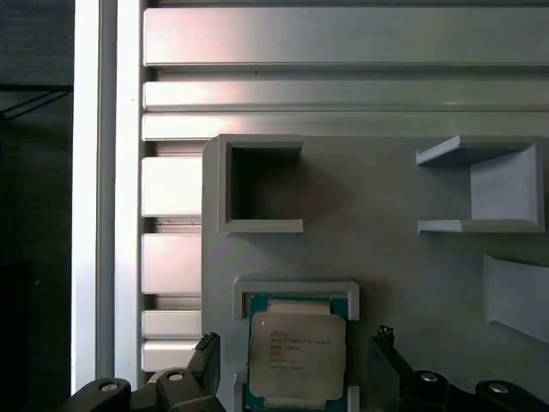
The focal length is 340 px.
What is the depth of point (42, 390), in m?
1.005
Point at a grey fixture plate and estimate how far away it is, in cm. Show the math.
Location: (364, 193)
Edges: (202, 274), (482, 268)
Apparent size = √((482 − 202)² + (274 − 268)²) = 280 px
Real size ≈ 14.0 cm
Distance from the camera = focal length × real size / apparent size = 340 × 14.0 / 280 = 17.0 cm
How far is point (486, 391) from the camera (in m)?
0.097
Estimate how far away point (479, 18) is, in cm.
17.8
